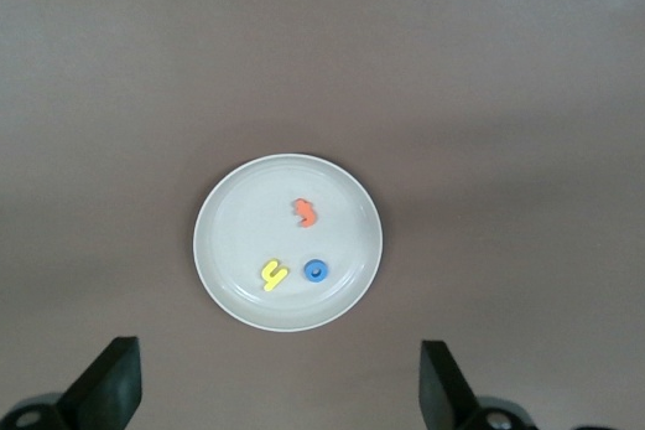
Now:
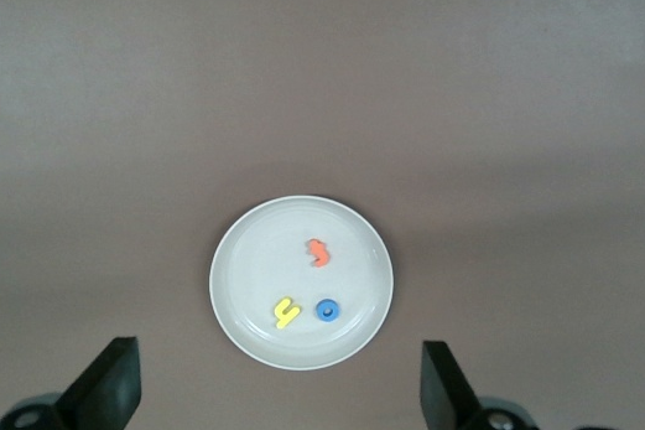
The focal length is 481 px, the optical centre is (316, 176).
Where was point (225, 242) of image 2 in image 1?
[208, 205]
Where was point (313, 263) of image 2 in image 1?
[300, 223]
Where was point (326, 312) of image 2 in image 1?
[314, 273]
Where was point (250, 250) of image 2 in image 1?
[235, 213]
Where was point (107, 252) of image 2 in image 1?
[82, 220]
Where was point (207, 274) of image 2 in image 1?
[190, 239]
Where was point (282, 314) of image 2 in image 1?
[270, 276]
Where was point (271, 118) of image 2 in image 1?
[252, 73]
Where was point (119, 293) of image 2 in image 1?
[98, 262]
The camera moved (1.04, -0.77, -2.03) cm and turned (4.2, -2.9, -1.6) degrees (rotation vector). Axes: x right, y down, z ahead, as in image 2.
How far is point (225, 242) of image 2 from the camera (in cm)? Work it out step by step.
Same point in image 1: (208, 205)
Lens distortion: small
With the camera's turn undone = (208, 205) rotated by (-4.2, 2.9, 1.6) degrees = (231, 237)
Shift in x = 231 - 225 = 6 px, too small to triangulate
Depth by eye ≈ 51.1 cm
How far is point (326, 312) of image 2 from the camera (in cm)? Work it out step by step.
Same point in image 1: (314, 273)
Lens distortion: small
With the camera's turn undone = (314, 273) rotated by (-4.2, 2.9, 1.6) degrees = (335, 311)
Shift in x = 335 - 326 = 9 px, too small to triangulate
Depth by eye ≈ 54.3 cm
